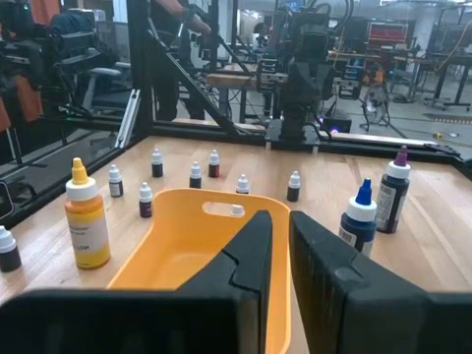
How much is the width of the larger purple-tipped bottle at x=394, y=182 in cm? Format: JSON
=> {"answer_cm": 3.3}
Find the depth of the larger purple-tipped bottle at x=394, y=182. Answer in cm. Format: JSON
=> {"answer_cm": 41.3}
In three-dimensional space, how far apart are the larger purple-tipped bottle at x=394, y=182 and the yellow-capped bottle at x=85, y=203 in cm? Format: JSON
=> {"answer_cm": 36.3}
